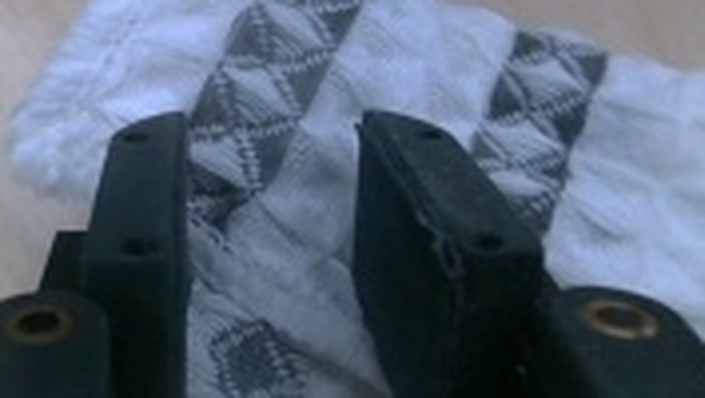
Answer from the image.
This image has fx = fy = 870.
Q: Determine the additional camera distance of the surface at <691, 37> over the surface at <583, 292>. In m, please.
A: About 0.077m
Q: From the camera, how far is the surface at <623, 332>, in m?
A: About 0.074m
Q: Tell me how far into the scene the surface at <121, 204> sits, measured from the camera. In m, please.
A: About 0.079m
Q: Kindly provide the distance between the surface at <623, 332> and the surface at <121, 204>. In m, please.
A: About 0.044m
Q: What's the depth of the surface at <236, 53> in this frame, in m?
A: About 0.116m
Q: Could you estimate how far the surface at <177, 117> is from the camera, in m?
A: About 0.097m
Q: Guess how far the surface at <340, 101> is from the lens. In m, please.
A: About 0.112m
